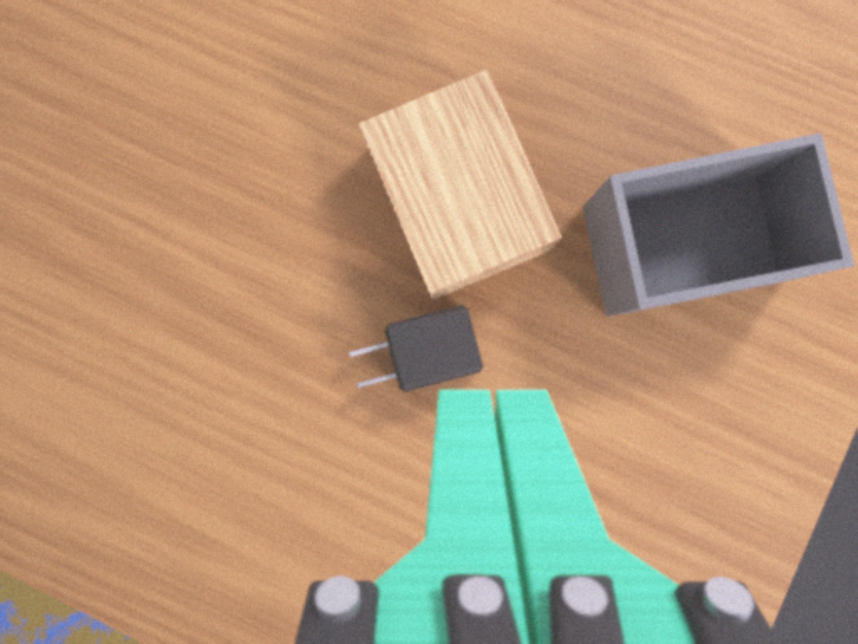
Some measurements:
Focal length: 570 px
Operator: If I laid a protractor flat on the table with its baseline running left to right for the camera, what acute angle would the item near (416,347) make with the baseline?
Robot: 15 deg
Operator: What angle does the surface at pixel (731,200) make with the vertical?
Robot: 90 deg
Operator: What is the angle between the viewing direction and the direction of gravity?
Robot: 4 deg
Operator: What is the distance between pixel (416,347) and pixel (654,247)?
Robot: 10.6 cm
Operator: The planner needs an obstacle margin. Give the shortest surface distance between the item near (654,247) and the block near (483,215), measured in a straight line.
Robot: 1.8 cm
